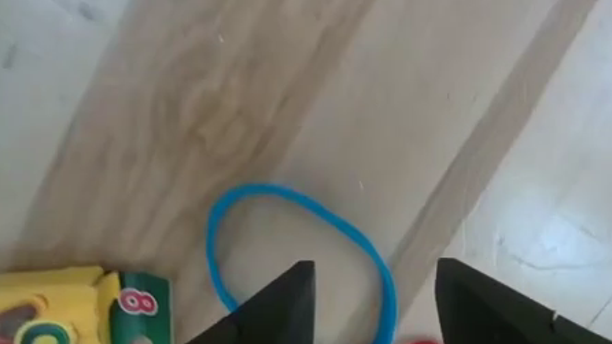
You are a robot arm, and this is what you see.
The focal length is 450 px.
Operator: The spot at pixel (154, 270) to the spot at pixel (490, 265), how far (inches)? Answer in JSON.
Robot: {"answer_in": 4.0}
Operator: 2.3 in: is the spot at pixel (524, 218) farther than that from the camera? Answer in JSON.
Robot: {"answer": true}
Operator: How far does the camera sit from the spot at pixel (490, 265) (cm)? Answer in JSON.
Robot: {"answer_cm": 14.0}
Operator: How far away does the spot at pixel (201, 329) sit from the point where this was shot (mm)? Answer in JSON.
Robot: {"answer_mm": 127}
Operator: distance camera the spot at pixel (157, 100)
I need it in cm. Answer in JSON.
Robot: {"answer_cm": 10.8}
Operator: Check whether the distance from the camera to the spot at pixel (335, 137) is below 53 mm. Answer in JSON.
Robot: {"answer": false}
